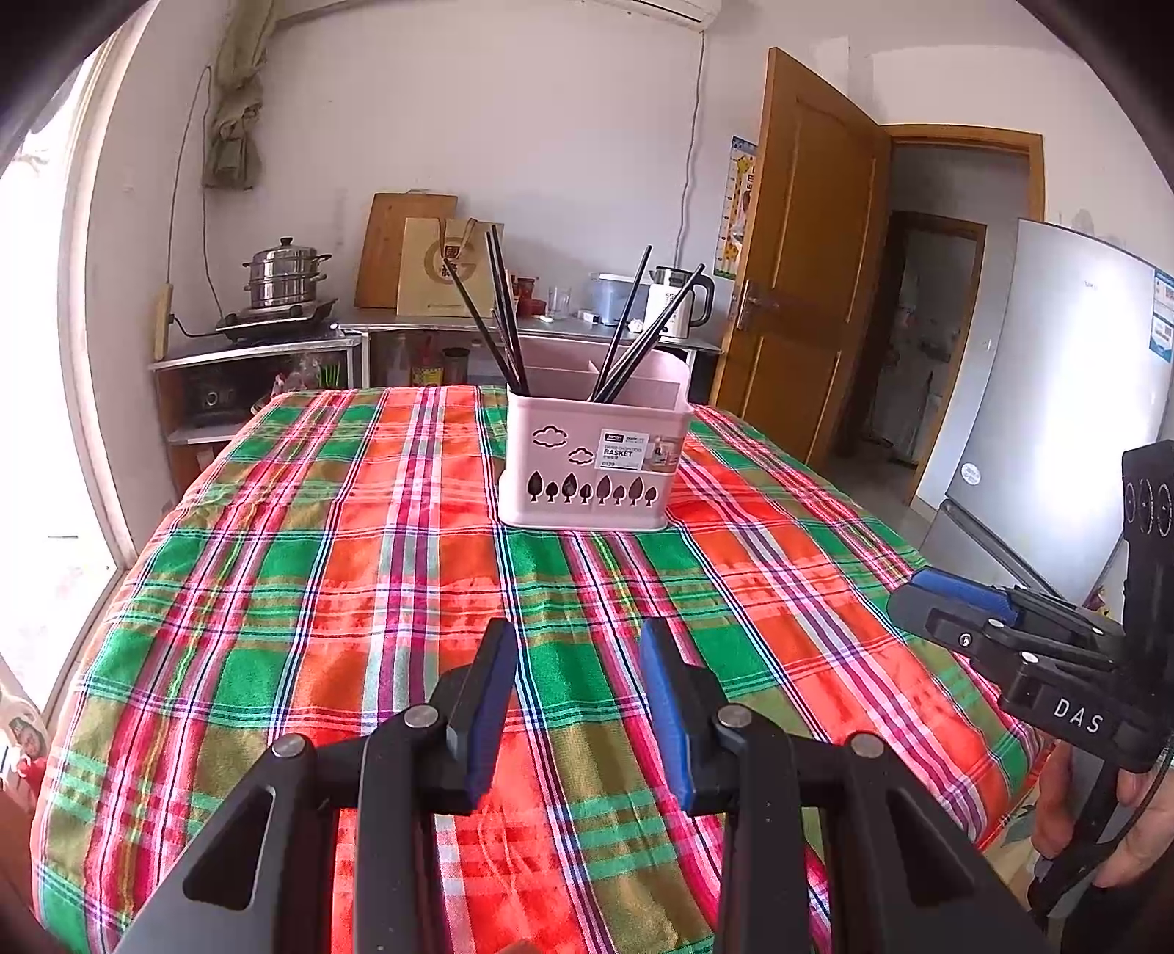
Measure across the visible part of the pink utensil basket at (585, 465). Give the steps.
True size ≈ 13.8 cm
Edge pixels: (507, 429), (681, 447)
Size in the image = √((681 − 507)² + (447 − 429)²) = 175 px
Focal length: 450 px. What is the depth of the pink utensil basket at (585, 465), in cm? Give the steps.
Depth = focal length × true size / size in the image = 450 × 13.8 / 175 = 35.5 cm
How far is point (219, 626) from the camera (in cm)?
21.5
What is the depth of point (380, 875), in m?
0.042
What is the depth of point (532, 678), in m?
0.239
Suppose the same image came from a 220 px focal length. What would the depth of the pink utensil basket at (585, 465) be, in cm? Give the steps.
Depth = focal length × true size / size in the image = 220 × 13.8 / 175 = 17.3 cm
